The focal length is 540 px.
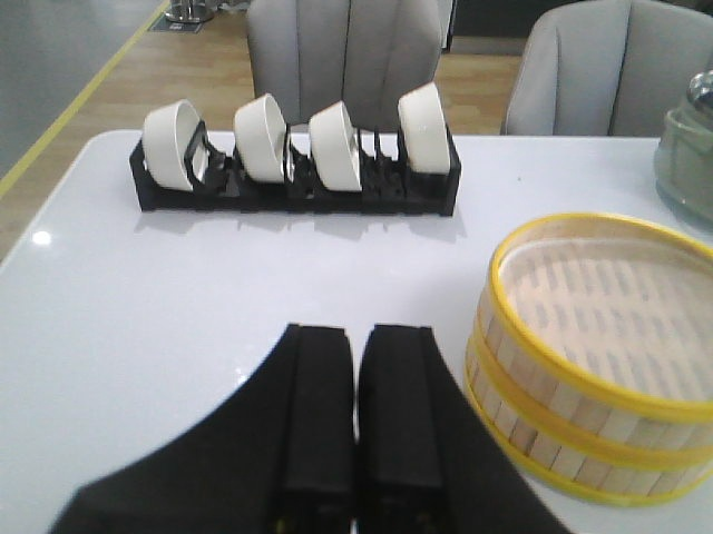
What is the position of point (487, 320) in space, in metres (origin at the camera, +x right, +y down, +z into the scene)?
(0.105, 0.063, 0.440)

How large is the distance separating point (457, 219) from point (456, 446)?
652 millimetres

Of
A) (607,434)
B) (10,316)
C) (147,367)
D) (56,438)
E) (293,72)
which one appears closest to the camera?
(607,434)

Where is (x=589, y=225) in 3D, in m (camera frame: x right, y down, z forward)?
(0.218, -0.016, 0.514)

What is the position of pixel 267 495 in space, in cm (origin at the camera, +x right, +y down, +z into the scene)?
(-1.1, 3.0, 6.5)

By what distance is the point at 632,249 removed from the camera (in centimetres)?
51.5

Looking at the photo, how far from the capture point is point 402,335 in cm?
11.0

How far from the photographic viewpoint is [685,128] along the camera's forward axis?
0.68m

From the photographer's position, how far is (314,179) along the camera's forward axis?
0.72 metres

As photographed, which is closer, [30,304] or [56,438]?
[56,438]

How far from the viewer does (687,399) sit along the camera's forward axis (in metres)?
0.38

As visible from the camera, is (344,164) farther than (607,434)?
Yes

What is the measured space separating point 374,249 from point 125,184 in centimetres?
35.8

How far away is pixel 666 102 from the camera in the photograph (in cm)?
104.1

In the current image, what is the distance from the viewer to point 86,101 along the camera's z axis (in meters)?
2.83

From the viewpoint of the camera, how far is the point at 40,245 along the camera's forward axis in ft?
2.10

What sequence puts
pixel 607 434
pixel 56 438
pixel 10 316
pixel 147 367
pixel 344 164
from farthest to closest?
pixel 344 164 → pixel 10 316 → pixel 147 367 → pixel 56 438 → pixel 607 434

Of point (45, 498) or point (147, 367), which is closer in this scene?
point (45, 498)

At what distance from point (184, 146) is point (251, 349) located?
289 millimetres

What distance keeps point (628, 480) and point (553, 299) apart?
0.14 m

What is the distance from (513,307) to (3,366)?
1.512 feet

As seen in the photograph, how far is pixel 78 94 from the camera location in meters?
2.88

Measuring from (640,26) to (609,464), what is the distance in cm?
92.1
